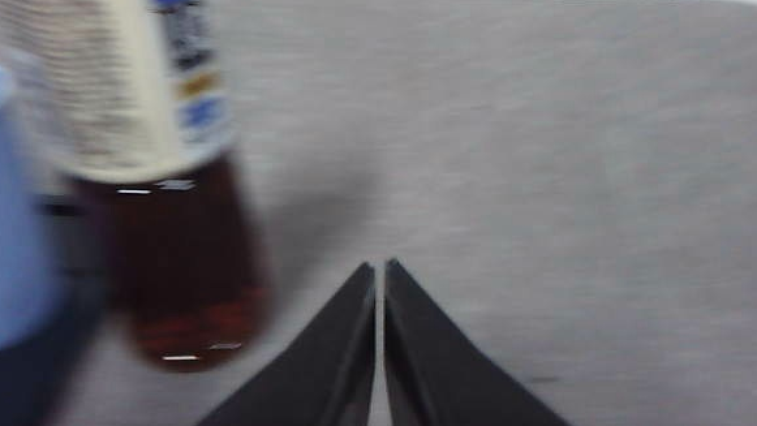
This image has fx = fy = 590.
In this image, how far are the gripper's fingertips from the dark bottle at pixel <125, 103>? about 4 inches
